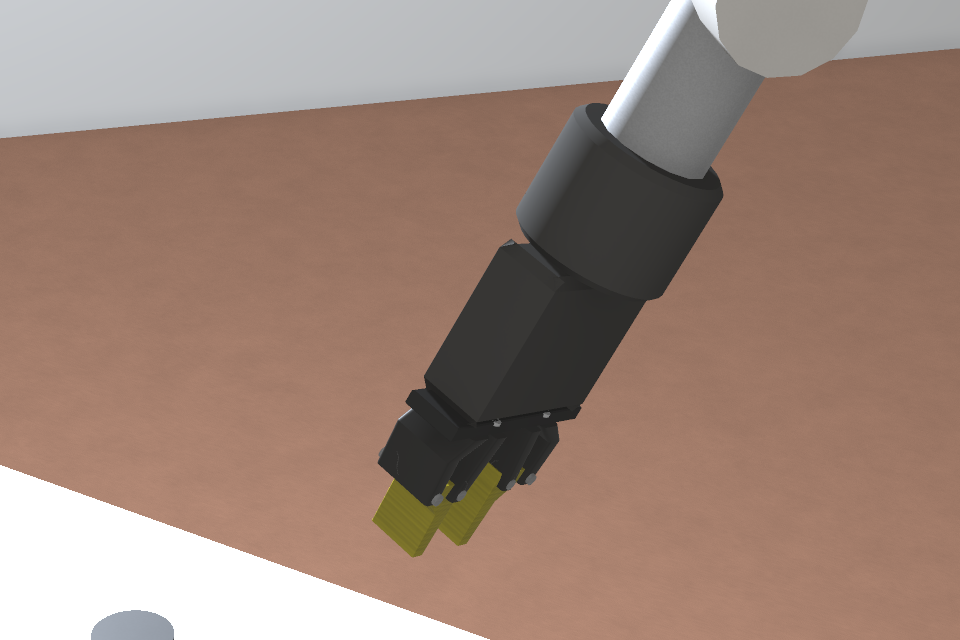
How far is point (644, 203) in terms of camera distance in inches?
30.93

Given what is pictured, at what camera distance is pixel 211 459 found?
3.199 metres

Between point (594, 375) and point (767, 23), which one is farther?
point (594, 375)

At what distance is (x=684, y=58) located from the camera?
778 mm

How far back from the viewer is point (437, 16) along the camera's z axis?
4235mm

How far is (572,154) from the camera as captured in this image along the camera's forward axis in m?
0.795

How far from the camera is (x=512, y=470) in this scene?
0.861 m

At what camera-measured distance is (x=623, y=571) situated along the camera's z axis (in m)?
3.005

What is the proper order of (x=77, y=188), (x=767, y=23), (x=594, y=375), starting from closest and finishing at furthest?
(x=767, y=23) < (x=594, y=375) < (x=77, y=188)

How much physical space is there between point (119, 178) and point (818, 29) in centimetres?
327.2

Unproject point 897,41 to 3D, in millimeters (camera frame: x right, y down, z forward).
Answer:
(807, -538, 4572)

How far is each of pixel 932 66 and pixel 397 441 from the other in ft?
12.644

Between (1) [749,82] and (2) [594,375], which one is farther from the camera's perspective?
(2) [594,375]

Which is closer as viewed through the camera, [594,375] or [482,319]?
[482,319]

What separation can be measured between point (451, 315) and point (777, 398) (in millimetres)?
518

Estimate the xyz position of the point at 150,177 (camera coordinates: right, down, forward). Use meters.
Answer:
(-0.552, -0.239, 3.966)

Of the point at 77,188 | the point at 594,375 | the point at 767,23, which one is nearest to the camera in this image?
the point at 767,23

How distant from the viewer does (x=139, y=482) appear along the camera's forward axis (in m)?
3.142

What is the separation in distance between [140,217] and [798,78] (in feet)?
4.398

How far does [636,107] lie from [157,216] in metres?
3.105

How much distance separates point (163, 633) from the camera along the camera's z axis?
854 millimetres

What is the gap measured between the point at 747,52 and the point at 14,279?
297.5cm

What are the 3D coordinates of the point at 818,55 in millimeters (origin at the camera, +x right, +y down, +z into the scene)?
(110, -86, 772)
